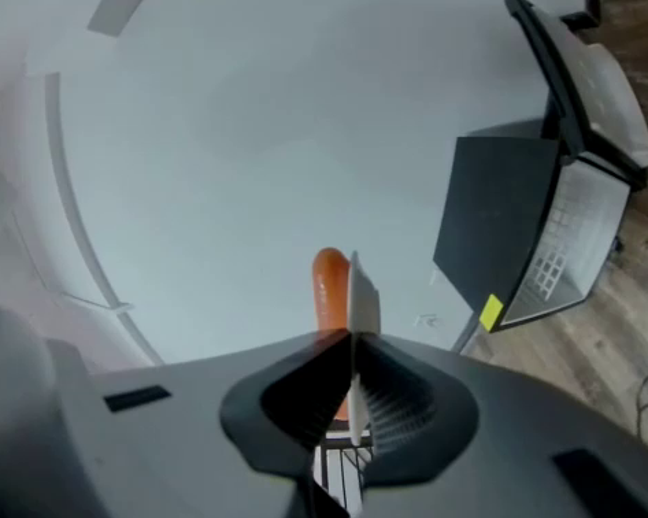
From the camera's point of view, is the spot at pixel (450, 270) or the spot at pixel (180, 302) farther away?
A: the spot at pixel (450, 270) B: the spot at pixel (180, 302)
B: the spot at pixel (180, 302)
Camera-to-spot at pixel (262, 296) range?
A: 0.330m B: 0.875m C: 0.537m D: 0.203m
B: 0.875m
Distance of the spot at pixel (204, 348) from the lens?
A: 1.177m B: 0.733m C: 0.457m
A: 1.177m
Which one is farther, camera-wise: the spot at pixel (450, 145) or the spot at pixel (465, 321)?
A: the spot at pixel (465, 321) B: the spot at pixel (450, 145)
A: the spot at pixel (465, 321)
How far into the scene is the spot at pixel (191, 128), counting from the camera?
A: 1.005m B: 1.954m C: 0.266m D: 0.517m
D: 0.517m
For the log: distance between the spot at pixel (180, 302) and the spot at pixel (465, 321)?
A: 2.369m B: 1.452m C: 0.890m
B: 1.452m
